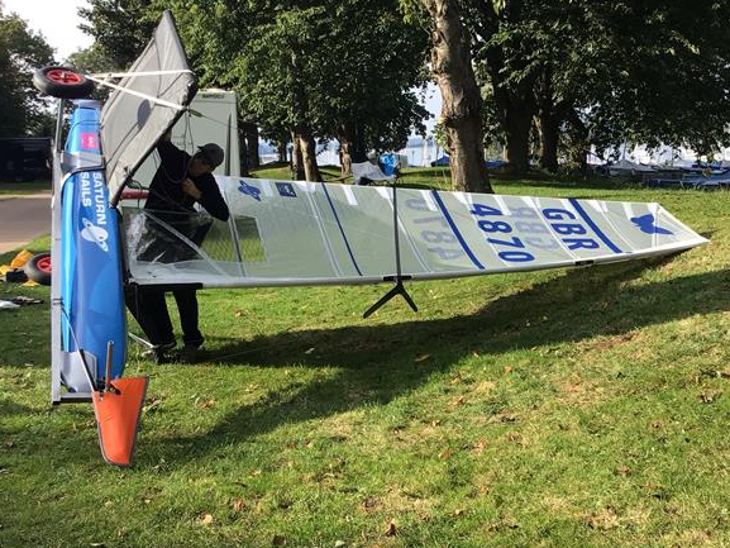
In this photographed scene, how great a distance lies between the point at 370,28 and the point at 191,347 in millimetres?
15916

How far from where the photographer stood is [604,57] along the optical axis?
62.5 ft

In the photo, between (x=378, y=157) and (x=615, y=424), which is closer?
(x=615, y=424)

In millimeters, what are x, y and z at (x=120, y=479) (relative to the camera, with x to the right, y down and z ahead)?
(-1460, 1229, 4529)

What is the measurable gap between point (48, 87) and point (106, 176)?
0.83m

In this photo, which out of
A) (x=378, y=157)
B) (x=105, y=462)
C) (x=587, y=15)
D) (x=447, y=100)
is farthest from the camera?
(x=378, y=157)

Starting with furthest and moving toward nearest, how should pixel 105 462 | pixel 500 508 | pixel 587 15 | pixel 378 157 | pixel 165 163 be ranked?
pixel 378 157 > pixel 587 15 > pixel 165 163 > pixel 105 462 > pixel 500 508

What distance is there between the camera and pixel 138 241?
20.3 ft

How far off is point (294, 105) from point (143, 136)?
54.2 ft

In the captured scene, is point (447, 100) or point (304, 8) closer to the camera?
point (447, 100)

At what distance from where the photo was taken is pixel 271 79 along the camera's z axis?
2089 cm

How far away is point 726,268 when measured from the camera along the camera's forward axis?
278 inches

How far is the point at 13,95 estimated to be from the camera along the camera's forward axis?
51350 mm

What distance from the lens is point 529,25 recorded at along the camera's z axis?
2038cm

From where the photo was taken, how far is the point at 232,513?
404 cm

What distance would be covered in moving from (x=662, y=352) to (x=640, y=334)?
493mm

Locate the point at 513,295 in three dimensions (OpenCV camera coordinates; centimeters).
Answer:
(164, 24, 815)

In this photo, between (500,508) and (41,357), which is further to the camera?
(41,357)

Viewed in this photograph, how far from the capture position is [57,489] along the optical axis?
14.6ft

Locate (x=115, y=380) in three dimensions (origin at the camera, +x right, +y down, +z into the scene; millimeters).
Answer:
(-1679, 718, 5103)

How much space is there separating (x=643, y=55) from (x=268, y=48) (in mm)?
9982

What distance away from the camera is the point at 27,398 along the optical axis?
616cm

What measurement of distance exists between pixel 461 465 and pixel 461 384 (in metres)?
1.37
